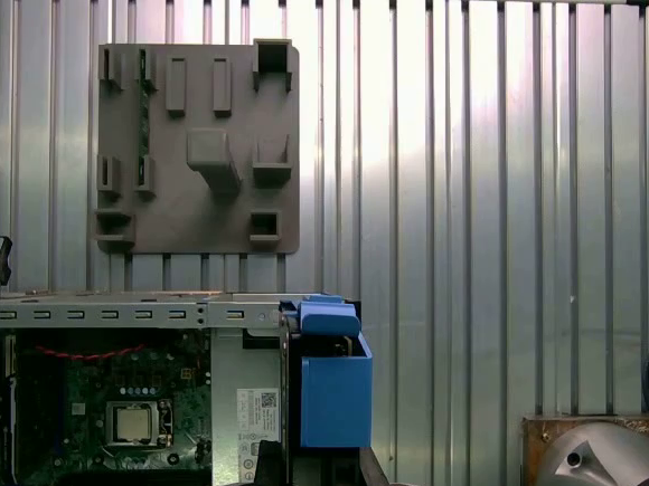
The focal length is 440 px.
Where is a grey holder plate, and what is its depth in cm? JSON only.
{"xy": [197, 156], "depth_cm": 31.8}
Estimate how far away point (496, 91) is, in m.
0.478
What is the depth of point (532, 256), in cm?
47.5
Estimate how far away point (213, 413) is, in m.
0.304
